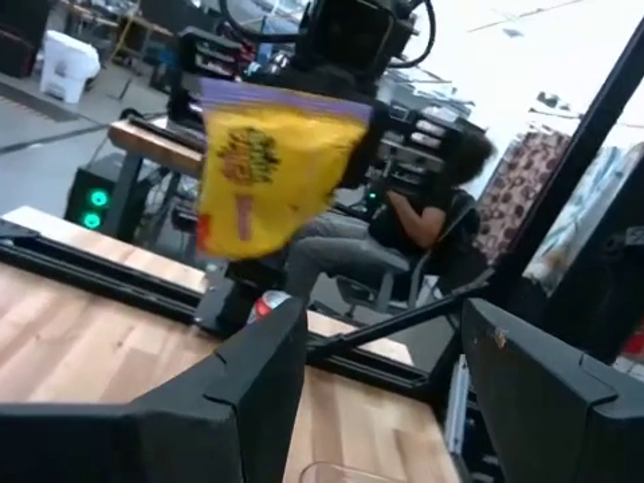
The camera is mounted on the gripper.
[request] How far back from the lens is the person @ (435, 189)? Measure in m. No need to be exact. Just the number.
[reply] 0.30
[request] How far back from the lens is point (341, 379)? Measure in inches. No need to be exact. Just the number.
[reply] 28
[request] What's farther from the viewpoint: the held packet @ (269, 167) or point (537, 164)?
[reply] point (537, 164)
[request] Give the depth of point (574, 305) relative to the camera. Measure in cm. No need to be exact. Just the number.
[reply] 212
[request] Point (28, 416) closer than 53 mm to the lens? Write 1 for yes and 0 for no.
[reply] 1
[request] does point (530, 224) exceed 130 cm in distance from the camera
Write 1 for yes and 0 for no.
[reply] 0
